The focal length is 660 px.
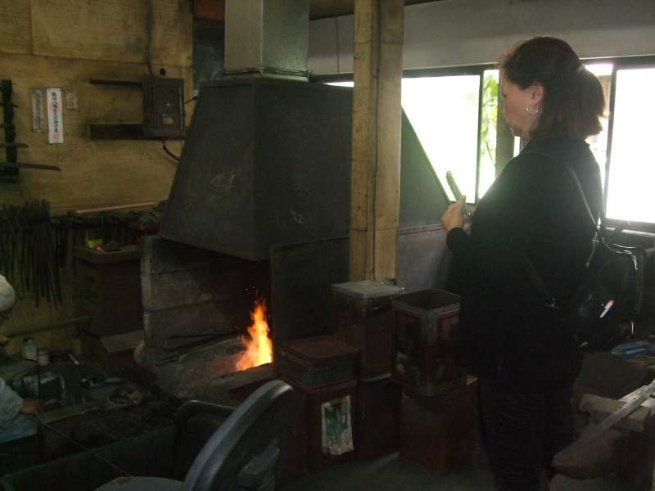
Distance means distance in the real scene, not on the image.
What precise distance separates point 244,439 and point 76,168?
3.99 m

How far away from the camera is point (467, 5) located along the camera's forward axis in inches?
201

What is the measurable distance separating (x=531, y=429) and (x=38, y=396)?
10.8ft

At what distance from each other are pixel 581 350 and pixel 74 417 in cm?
274

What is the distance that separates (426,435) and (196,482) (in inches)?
77.4

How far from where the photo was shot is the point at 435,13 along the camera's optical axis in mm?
5359

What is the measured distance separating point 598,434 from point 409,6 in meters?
4.32

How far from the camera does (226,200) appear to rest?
11.8 ft

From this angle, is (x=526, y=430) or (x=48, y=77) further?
(x=48, y=77)

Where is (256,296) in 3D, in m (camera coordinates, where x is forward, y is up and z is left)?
(4.39, -0.34, 0.47)

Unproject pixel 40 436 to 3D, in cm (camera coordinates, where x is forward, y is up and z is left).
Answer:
(331, -96, 145)

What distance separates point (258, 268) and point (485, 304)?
2.74 metres

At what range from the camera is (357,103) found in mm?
3273

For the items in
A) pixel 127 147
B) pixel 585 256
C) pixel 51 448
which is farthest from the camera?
pixel 127 147

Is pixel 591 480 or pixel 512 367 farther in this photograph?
pixel 591 480

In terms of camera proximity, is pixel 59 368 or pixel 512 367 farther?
pixel 59 368

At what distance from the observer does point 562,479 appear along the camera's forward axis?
2.47 metres

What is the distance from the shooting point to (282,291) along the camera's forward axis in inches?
130

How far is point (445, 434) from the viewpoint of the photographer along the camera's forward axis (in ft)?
10.3

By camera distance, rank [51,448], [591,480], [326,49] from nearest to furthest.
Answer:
1. [591,480]
2. [51,448]
3. [326,49]

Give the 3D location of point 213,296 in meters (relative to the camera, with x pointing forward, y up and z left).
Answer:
(4.21, -0.33, 0.73)

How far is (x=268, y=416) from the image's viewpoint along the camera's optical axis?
1.60 metres

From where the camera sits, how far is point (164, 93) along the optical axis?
16.8ft
